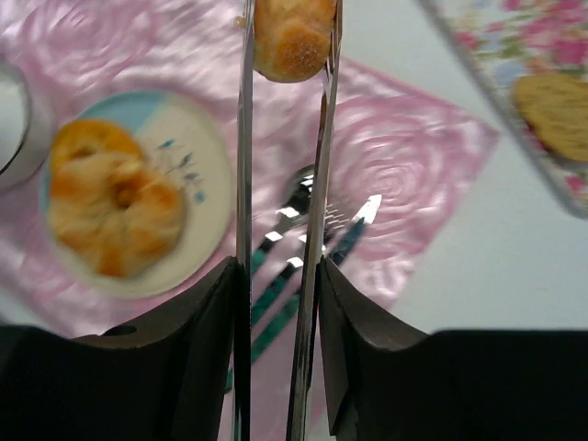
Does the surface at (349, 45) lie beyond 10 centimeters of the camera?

Yes.

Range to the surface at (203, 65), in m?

0.359

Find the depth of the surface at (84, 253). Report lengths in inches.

11.8

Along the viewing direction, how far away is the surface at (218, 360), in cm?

10.6

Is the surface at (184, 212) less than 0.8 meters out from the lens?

Yes.

